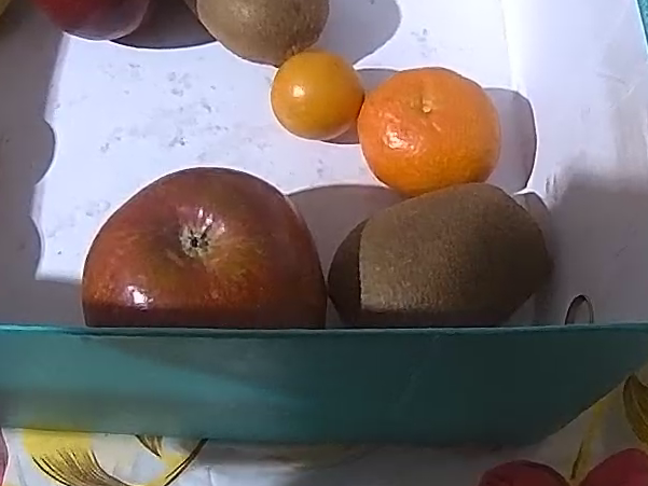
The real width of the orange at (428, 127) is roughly 4.5 cm.
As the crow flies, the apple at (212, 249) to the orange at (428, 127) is 8.3 cm.
